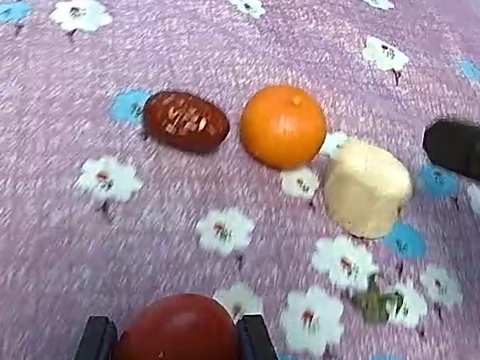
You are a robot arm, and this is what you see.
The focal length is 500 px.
If you pan a magnifier upward starting at the photo's bottom edge, which of the red date or the dark red tomato seen at (176, 359) does it pass over first?
the dark red tomato
If this photo were rotated a full 360 degrees, would the orange seen at (283, 127) end up to the left or right of the red date?
right
Would `dist(the dark red tomato seen at (176, 359)) > dist(the orange seen at (283, 127))` evaluate to true, with dist measured from the camera?
no
If the robot exchanged the positions of the red date and the orange seen at (283, 127), would the red date appear on the right or left of the orange seen at (283, 127)?
right
If this photo were printed mirror-reversed across a two-page spread, which page would the purple flowered cloth seen at (54, 62) be on, left or right?
right
